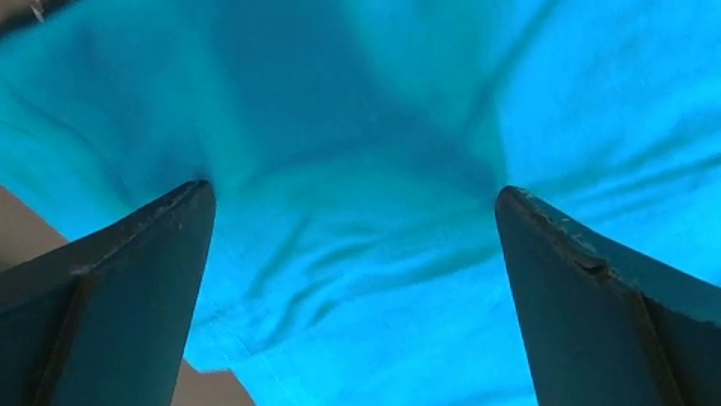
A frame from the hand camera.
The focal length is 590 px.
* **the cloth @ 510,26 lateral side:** right
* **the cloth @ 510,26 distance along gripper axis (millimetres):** 19
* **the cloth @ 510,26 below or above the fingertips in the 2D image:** above
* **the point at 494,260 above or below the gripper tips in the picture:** below
